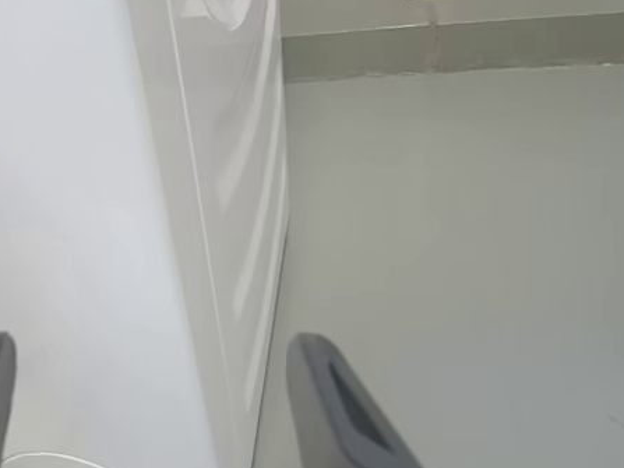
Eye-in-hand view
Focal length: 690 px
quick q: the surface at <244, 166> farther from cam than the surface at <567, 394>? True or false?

False

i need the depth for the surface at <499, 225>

753 mm

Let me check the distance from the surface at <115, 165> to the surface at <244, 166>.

195 mm

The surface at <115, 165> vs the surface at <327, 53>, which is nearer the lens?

The surface at <115, 165>

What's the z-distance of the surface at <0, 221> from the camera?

277 mm

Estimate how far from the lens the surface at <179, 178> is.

289 mm

